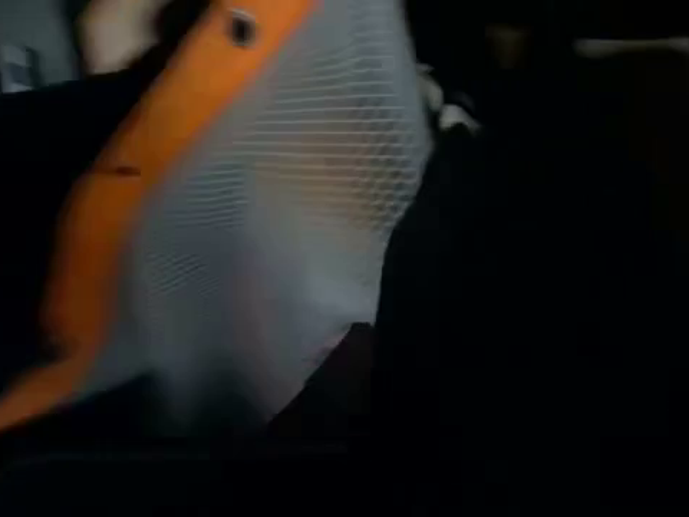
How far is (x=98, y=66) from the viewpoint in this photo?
53.0 centimetres

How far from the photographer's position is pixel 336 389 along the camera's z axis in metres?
0.070

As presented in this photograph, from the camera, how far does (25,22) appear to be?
9.402 ft

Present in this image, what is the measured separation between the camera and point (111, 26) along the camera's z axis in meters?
0.507

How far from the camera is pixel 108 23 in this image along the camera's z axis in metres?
0.512

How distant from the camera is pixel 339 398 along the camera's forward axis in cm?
6.7

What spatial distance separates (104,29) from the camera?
20.37 inches
